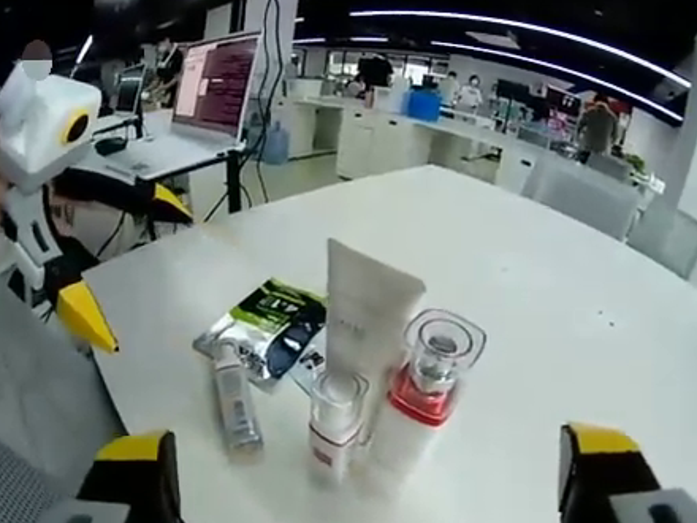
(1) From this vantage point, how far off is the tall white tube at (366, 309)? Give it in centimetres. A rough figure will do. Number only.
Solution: 18
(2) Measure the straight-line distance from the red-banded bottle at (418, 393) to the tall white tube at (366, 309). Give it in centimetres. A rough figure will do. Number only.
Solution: 5
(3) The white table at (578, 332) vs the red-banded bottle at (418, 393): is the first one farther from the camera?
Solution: yes
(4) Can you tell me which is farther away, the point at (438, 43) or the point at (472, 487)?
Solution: point at (438, 43)
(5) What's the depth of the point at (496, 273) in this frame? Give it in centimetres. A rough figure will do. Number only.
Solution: 54
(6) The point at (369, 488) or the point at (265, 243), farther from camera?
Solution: point at (265, 243)
